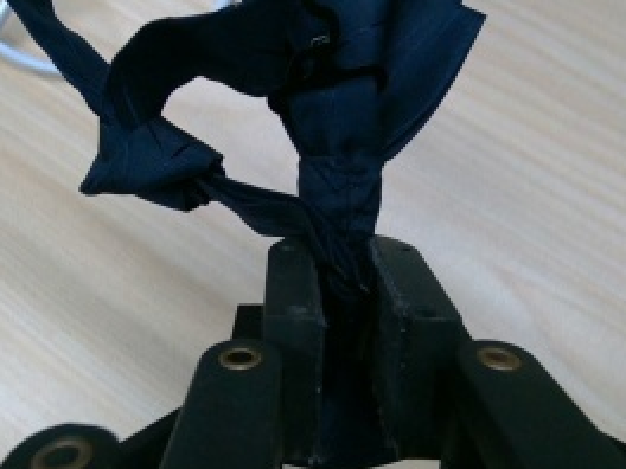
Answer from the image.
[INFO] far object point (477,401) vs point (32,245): Point (32,245).
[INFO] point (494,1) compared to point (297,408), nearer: Point (297,408).
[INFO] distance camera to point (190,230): 20 cm.
